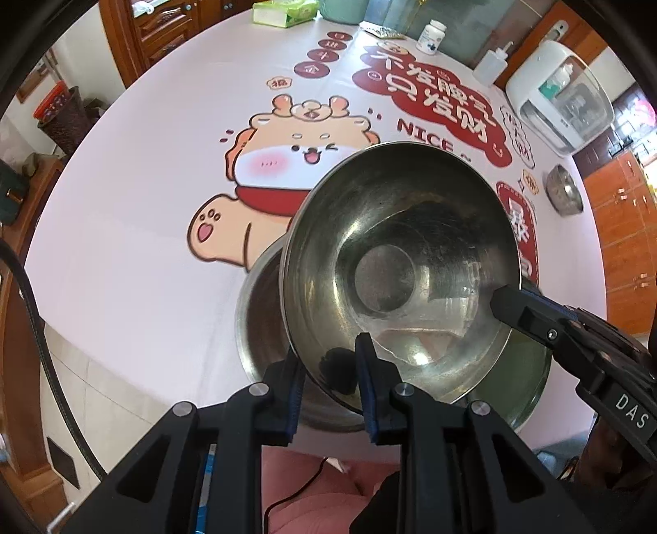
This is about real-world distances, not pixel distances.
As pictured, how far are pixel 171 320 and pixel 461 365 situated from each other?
0.22 meters

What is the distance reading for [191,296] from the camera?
0.652 feet

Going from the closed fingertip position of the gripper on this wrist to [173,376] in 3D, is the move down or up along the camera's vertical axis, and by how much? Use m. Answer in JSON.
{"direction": "down", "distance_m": 0.050}

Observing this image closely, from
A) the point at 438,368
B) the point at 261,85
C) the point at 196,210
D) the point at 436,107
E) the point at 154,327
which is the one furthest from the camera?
the point at 436,107

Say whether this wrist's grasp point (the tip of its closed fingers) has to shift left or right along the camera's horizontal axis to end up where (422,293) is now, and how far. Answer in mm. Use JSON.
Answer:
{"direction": "right", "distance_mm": 59}

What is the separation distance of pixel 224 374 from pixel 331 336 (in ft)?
0.40

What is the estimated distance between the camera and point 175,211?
21.2cm

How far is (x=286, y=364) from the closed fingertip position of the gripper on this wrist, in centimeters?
3.9

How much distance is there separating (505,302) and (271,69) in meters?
0.42

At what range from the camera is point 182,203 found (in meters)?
0.21

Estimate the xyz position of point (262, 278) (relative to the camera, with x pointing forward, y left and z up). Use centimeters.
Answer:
(15.3, 4.0, 0.0)

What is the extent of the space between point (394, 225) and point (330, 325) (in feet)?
0.22

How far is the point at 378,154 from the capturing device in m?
0.10

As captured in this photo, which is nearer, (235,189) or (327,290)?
(327,290)

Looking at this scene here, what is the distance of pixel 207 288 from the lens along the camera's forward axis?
0.20 metres

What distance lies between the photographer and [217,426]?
6.4cm

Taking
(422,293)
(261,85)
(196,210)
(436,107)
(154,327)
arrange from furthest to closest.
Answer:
(436,107) > (261,85) > (196,210) > (154,327) > (422,293)

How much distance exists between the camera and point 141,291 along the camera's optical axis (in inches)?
7.45

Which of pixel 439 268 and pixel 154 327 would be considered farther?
pixel 154 327

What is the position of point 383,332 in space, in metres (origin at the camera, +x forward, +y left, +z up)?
(0.142, -0.033, -0.031)

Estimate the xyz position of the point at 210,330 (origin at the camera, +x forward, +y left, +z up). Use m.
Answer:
(0.196, 0.099, -0.044)

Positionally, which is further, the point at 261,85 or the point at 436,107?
the point at 436,107

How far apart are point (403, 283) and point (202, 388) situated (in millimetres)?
182

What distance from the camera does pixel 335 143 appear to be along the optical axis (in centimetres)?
26.3

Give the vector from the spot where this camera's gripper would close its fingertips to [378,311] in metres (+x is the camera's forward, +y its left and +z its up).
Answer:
(0.014, -0.030, 0.016)

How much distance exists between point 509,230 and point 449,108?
38.2 cm

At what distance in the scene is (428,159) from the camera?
103 millimetres
